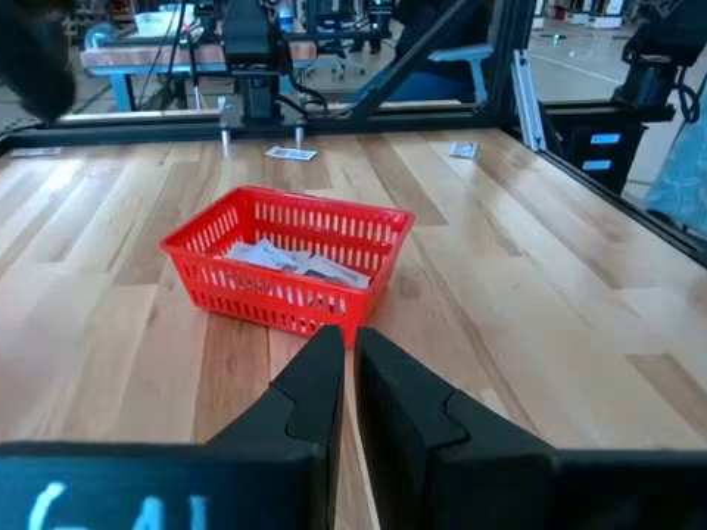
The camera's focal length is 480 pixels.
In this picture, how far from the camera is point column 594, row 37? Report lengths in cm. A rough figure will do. 317 centimeters
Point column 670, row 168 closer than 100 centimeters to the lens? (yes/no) No
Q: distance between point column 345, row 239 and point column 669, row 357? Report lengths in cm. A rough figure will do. 23 centimeters
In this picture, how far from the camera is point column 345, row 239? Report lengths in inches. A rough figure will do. 15 inches
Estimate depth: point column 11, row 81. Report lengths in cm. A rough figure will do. 21 centimeters
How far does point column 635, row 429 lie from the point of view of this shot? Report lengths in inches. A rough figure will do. 10 inches
